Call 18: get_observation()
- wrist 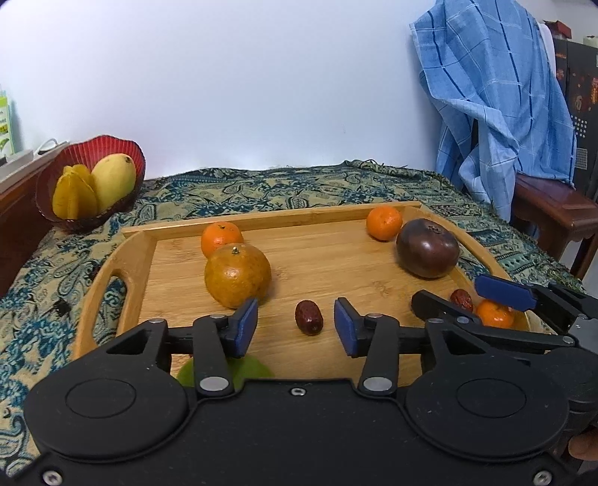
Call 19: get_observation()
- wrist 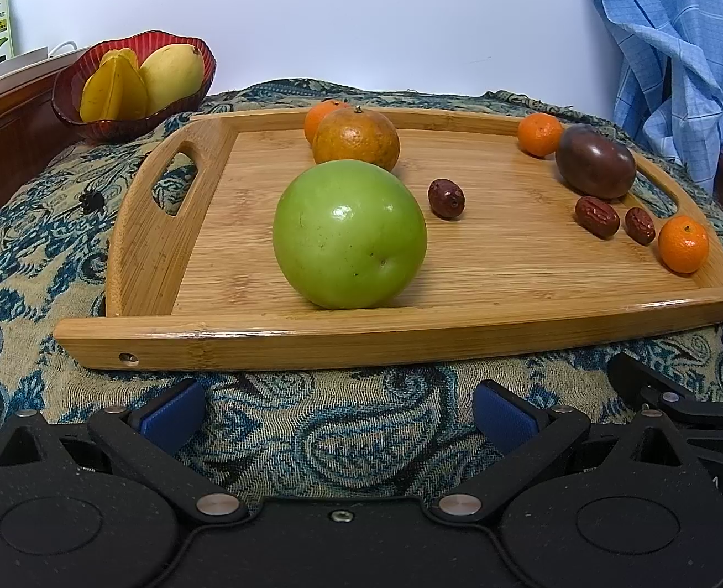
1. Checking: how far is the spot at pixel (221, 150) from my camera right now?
Roughly 11.0 in
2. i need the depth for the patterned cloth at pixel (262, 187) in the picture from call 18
Roughly 18.0 in
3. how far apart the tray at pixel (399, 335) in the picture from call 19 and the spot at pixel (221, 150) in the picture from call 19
Roughly 8.5 in
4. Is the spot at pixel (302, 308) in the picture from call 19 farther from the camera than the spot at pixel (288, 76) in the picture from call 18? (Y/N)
N
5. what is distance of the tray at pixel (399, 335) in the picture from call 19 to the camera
Roughly 5.7 in
